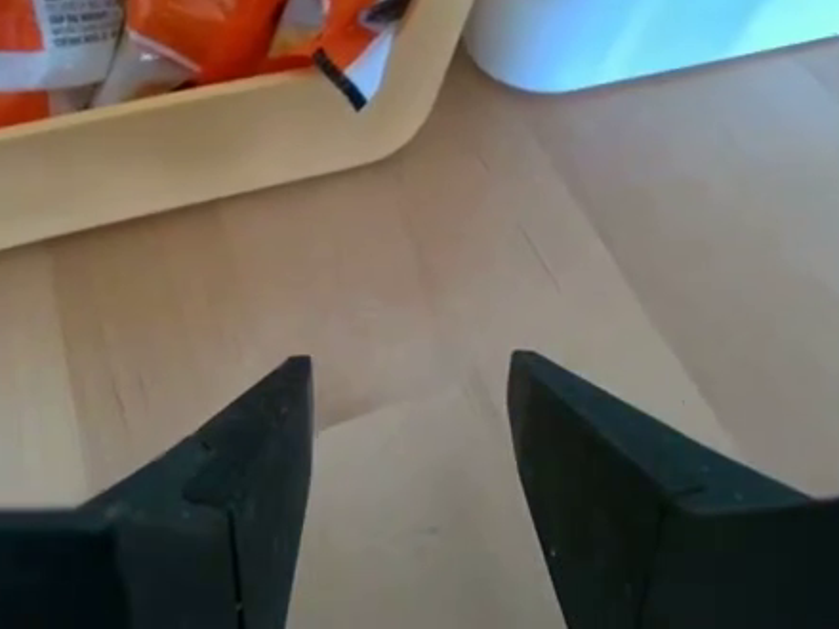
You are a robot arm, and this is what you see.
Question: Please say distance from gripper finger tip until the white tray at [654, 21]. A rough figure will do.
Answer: The fingertips are 128 mm from the white tray at [654, 21].

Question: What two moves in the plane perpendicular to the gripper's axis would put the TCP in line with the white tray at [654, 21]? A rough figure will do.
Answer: To center the white tray at [654, 21] on the tool axis, the gripper moves 71 mm right and 63 mm up.

